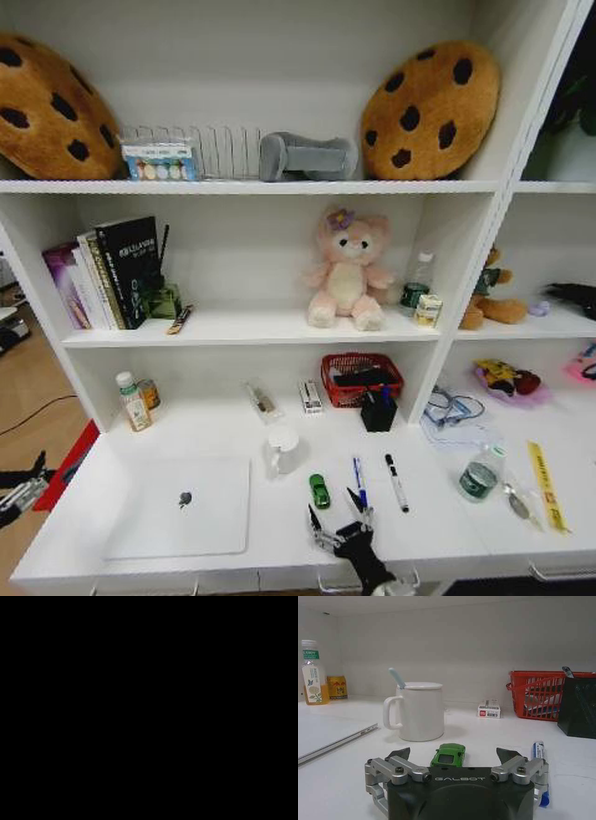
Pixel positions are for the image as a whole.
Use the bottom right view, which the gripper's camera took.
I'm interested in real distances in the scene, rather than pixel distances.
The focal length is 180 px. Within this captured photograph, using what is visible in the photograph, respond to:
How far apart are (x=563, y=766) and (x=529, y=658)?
40.9 cm

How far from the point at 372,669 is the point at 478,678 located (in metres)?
0.44

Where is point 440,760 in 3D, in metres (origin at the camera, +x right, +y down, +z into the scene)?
(-0.006, 0.062, 0.220)

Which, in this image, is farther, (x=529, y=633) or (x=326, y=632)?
(x=326, y=632)

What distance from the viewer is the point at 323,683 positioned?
603mm

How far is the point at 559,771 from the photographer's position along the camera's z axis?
23.5 cm

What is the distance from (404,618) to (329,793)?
2.073 ft

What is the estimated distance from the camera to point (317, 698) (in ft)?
1.93

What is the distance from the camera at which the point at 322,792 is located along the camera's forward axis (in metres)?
0.19

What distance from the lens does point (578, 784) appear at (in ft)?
0.69

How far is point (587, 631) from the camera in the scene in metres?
0.51

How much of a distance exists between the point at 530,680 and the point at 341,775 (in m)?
0.43

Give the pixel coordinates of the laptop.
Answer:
(331, 738)

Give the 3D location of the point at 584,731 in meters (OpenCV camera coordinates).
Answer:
(0.264, 0.042, 0.341)

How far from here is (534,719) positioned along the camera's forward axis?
460mm

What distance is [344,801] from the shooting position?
0.18m

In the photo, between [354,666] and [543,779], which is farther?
[354,666]

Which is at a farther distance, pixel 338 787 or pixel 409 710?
pixel 409 710

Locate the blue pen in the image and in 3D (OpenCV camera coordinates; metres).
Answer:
(538, 750), at (0.134, 0.059, 0.258)
